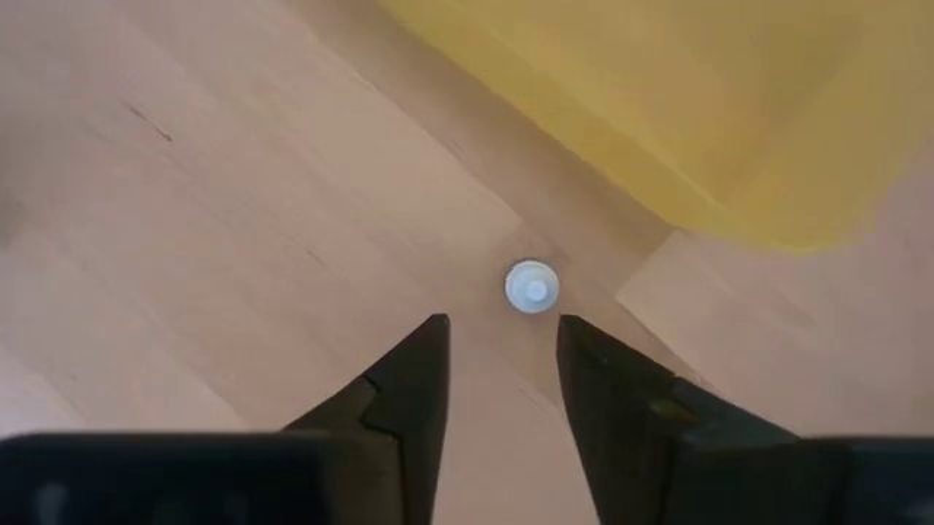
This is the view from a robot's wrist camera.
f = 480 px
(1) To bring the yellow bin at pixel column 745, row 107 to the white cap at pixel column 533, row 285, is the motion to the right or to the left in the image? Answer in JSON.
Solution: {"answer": "left"}
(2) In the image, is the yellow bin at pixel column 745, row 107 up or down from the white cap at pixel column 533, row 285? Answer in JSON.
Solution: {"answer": "up"}
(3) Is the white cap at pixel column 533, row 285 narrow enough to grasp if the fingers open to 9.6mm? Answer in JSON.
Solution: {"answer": false}
